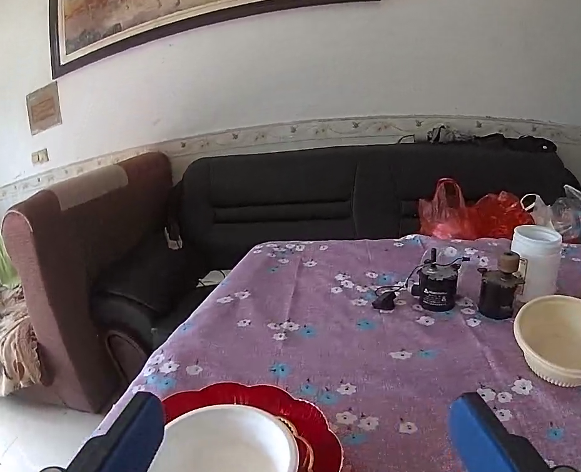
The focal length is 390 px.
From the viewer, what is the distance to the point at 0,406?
140.7 centimetres

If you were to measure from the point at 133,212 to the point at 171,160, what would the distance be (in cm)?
49.3

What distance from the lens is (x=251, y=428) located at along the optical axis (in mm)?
306

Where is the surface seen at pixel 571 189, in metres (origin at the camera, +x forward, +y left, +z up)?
(1.168, -1.054, 0.217)

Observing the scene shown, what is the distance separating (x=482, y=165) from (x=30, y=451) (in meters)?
2.276

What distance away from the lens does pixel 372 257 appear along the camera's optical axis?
0.737m

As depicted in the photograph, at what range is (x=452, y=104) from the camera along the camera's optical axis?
1642 millimetres

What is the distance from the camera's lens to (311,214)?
5.377ft

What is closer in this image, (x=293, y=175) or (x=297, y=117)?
(x=293, y=175)

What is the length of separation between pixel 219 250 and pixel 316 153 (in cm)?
61.2

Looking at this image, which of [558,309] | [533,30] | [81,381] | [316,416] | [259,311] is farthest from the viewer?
[533,30]

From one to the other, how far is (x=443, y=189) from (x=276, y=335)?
92.8 centimetres

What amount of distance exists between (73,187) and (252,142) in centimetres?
90.9

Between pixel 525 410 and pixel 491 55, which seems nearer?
pixel 525 410

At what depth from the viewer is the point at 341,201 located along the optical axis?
161.8 cm

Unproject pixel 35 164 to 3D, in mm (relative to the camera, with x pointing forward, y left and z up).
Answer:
(2184, 1730, 548)

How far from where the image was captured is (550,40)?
55.78 inches

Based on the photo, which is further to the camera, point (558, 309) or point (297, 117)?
point (297, 117)

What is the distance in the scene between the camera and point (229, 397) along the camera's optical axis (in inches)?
13.83

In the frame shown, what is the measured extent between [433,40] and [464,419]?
6.162 feet

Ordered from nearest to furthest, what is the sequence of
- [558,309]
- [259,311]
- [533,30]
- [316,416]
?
1. [316,416]
2. [558,309]
3. [259,311]
4. [533,30]

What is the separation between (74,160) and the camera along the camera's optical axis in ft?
6.951

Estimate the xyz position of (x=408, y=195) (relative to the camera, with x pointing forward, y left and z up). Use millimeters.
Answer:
(1534, -481, 173)
